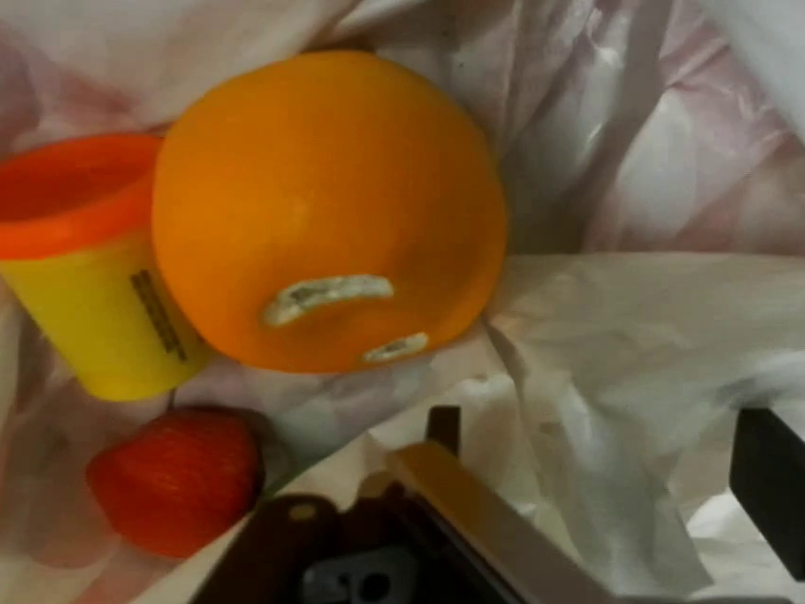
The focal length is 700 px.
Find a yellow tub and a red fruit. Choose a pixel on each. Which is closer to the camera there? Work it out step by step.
Yellow tub: pixel (105, 314), depth ≈ 16.7 cm
Red fruit: pixel (178, 484), depth ≈ 20.3 cm
Depths: 16.7 < 20.3
Answer: yellow tub
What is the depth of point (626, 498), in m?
0.155
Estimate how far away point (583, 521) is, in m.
0.154
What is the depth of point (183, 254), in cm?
13.8
